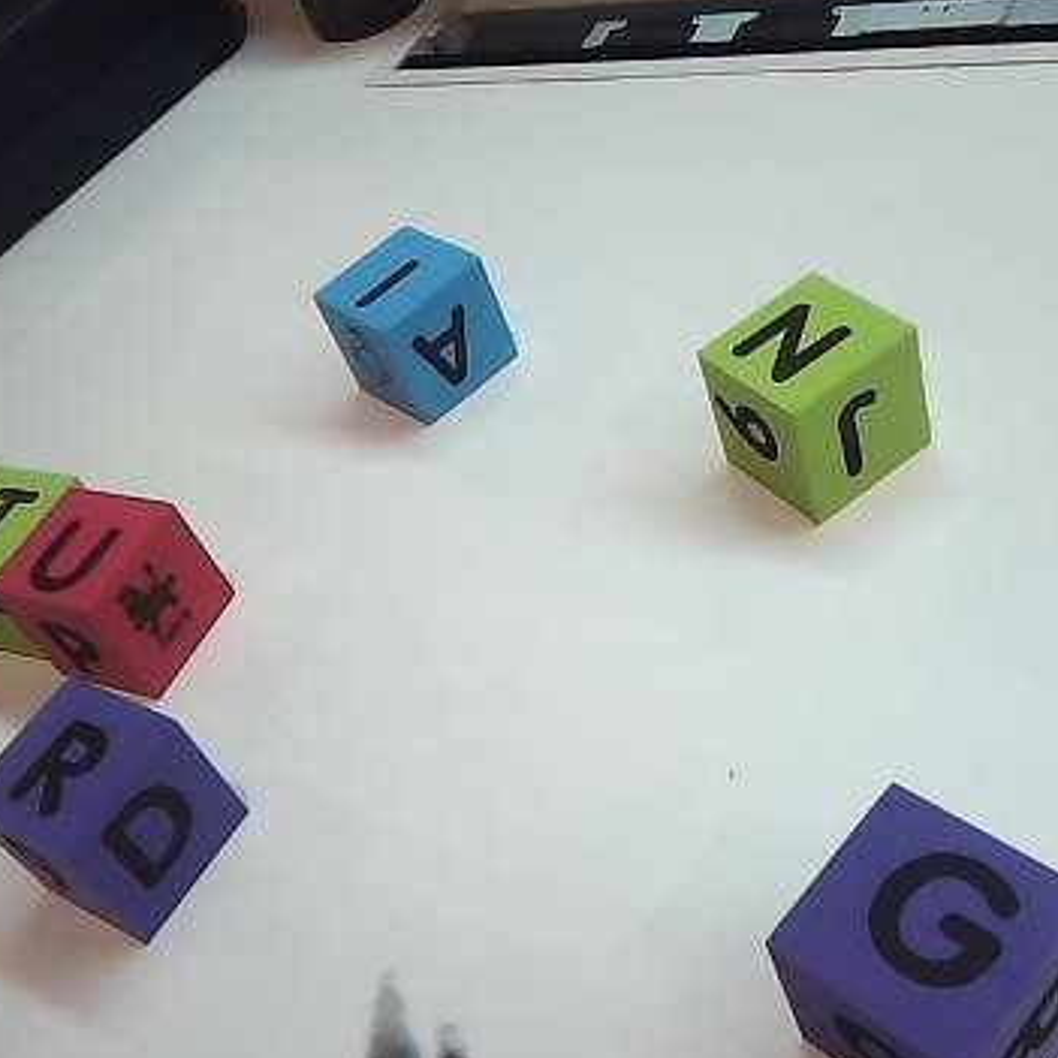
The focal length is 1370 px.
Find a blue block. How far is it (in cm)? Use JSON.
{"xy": [417, 321], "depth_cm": 52.3}
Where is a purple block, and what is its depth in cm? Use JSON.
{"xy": [932, 954], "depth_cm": 29.5}
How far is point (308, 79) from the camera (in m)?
0.806
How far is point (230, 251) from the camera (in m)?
0.696
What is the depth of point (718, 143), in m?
0.629
